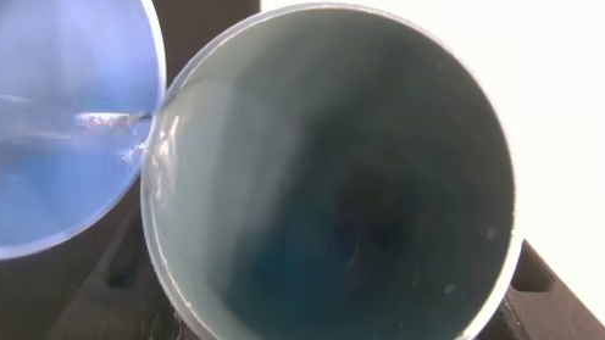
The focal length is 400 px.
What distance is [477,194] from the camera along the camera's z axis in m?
0.084

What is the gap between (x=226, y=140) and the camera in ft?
0.323

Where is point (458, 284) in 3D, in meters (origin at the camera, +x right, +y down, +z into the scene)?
(0.032, 0.024, 0.082)

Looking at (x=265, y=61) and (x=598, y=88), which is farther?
(x=598, y=88)

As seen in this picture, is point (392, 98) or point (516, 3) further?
point (516, 3)

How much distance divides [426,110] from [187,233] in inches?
2.38

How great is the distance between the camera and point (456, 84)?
3.19 inches

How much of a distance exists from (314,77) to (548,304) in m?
0.069

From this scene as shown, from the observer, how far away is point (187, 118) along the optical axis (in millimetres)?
79

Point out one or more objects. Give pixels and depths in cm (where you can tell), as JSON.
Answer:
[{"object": "teal cup", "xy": [336, 198], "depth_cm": 13.6}, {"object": "light blue cup", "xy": [11, 94]}]

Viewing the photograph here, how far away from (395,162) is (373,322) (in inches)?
1.71

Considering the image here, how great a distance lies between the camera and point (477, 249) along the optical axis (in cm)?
8.1

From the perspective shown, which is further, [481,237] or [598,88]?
[598,88]

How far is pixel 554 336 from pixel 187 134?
0.258 ft

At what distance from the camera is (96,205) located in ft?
0.307

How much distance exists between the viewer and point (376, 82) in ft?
0.312

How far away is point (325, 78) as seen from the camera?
97 mm

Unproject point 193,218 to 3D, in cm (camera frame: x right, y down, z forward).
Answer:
(-2.6, 1.1, 9.1)
